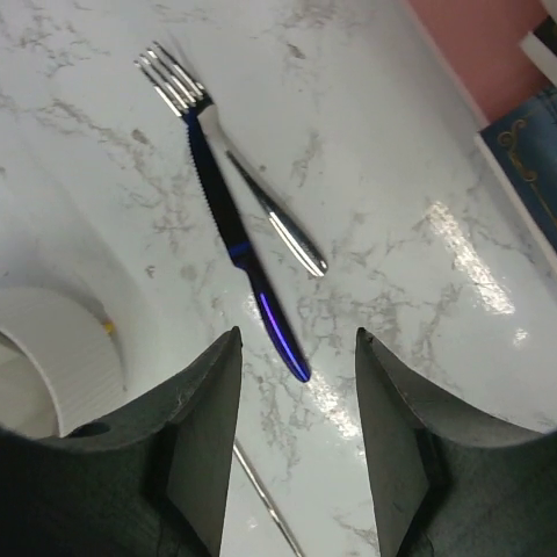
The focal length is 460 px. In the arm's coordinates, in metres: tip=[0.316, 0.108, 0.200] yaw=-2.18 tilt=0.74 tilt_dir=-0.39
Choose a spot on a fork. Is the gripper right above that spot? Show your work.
Fork: at (180, 89)
Spot straight below the gripper: (348, 270)
Offset right in the picture ~ -0.120 m
Offset up in the picture ~ 0.130 m
Picture right, in the arm's axes = (cos(yaw), sin(yaw)) = (cos(-2.18), sin(-2.18)) = (-0.572, -0.820)
Picture up, in the arm's axes = (-sin(yaw), cos(yaw)) = (0.820, -0.572)
Move = offset right * picture right + offset up * picture up = -0.120 * (-0.572, -0.820) + 0.130 * (0.820, -0.572) = (0.175, 0.024) m
Goal = tip + move = (0.316, 0.108) + (0.175, 0.024) = (0.491, 0.132) m
Distance to move = sqrt(0.175**2 + 0.024**2) = 0.177 m
Lined up (within 0.02 m)? 0.177 >= 0.02, so no
